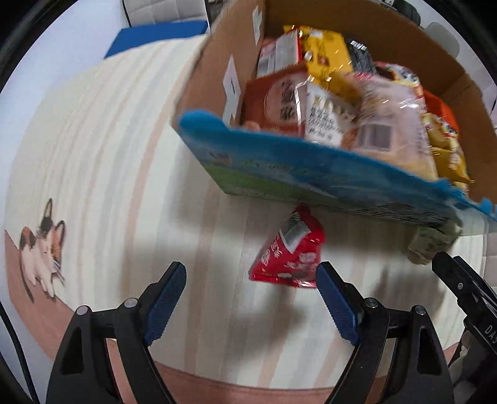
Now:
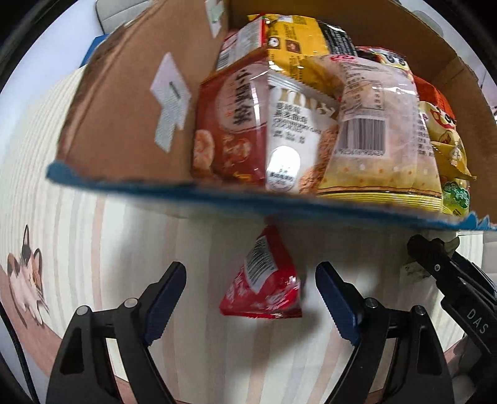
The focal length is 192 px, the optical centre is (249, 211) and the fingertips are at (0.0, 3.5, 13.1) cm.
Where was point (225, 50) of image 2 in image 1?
[263, 56]
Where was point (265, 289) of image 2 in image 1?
[298, 252]
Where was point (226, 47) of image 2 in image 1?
[264, 53]
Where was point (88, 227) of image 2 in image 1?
[125, 198]
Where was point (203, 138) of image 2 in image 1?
[252, 127]
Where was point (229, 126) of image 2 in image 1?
[275, 121]
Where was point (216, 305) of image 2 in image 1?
[246, 271]
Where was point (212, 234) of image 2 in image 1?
[249, 209]
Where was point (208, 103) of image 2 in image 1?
[255, 100]
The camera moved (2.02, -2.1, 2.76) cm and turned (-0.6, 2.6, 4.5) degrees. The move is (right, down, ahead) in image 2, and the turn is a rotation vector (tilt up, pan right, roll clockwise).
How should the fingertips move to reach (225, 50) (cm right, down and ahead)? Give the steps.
Same point in image 1: (263, 56)
Lens distortion: too large to triangulate
Estimated depth: about 13.2 cm
Right of the camera: about -2.3 cm
Down from the camera: about -15.3 cm
From the fingertips = (right, down, depth) - fingertips = (-2.3, -15.3, 13.2) - (0.0, 3.5, 13.1) = (-2.3, -18.8, 0.1) cm
If I closed now, would that point be between the fingertips? no
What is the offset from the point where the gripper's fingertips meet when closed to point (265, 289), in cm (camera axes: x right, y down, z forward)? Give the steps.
Same point in image 1: (298, 252)
Lens distortion: small
With the camera's turn undone = (298, 252) rotated by (0.6, -2.6, -4.5) degrees = (292, 246)
Parallax in y = 246 - 289 = -43 px
Pixels from centre = 246 - 211 = 35 px
Depth = (focal length * move down - pixels from centre * move ahead) / parallax = (192 * (-2.1) - 35 * 2.76) / (-43) = (-403.2 - 96.6) / (-43) = -499.8 / (-43) = 11.6 cm
Right of the camera: about 1.0 cm
Down from the camera: about 5.0 cm
From the fingertips = (right, down, depth) - fingertips = (1.0, 5.0, 11.6) - (0.0, 3.5, 13.1) = (1.0, 1.5, -1.5) cm
If I closed now, would that point be between the fingertips? maybe
